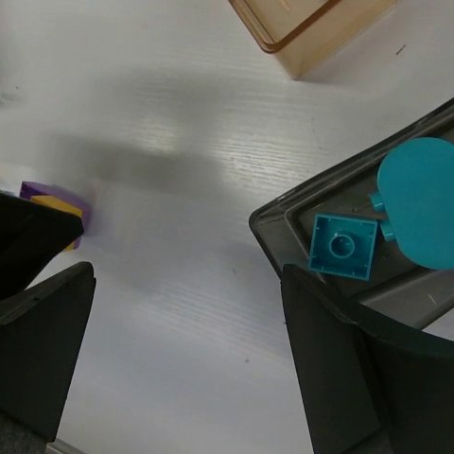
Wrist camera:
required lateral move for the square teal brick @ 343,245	Right
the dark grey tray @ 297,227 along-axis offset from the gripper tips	6.4cm
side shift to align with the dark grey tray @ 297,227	6.5cm right
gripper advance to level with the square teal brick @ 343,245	4.0cm
